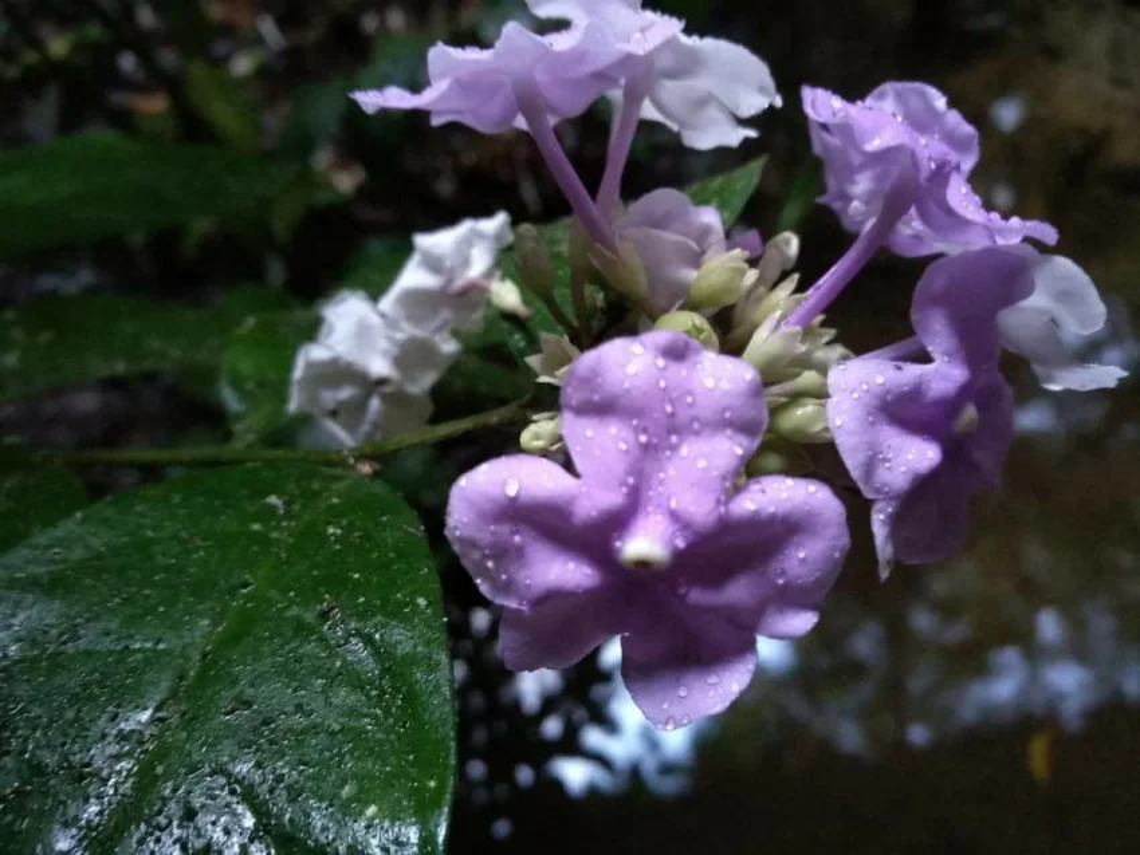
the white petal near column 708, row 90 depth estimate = 16 centimeters.
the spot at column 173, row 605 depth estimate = 16 centimeters.
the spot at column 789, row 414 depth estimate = 16 centimeters.
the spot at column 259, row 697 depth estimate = 15 centimeters.
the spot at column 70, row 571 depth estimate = 16 centimeters.
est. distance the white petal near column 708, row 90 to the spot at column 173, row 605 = 9 centimeters.
